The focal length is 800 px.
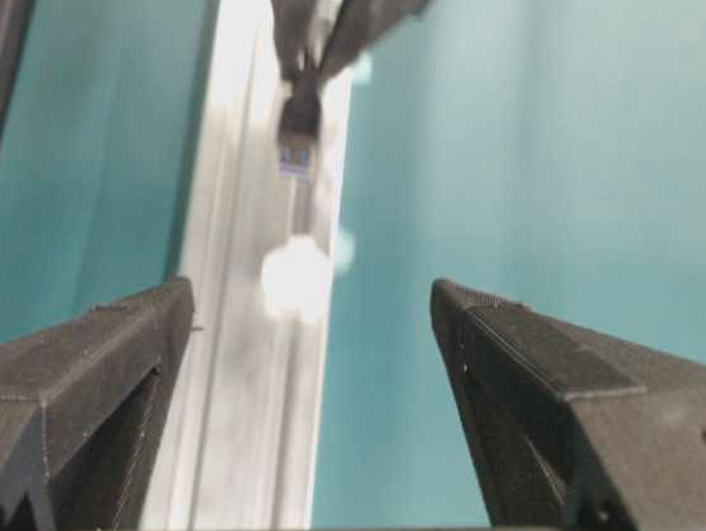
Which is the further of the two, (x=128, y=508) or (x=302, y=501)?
(x=302, y=501)

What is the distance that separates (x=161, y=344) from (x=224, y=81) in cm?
24.1

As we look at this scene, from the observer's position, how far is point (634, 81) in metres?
0.393

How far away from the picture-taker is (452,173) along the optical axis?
1.198ft

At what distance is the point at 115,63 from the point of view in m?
0.361

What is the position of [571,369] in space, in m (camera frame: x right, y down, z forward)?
(0.026, 0.012, 0.095)

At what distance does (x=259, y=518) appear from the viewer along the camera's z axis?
0.289 meters

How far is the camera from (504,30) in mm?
393

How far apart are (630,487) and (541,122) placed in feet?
1.067

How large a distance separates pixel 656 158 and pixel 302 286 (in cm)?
18.7

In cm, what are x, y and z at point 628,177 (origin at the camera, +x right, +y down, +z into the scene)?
(12.8, -4.1, 37.6)

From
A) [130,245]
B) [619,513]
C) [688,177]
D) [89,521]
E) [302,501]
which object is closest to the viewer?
[619,513]

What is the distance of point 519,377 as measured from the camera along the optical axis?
10.1 centimetres

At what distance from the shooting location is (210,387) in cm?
30.1

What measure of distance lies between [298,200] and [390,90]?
7.5cm

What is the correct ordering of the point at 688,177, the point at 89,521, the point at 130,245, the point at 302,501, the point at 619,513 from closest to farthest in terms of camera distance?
1. the point at 619,513
2. the point at 89,521
3. the point at 302,501
4. the point at 130,245
5. the point at 688,177

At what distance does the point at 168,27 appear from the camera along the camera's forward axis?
0.370 m

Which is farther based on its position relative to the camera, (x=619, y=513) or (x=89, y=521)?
(x=89, y=521)

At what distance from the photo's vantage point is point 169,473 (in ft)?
0.949

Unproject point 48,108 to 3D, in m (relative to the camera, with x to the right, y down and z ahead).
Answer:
(-0.134, -0.069, 0.351)

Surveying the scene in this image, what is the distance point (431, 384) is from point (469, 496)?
46 millimetres

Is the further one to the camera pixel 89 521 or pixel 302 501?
pixel 302 501
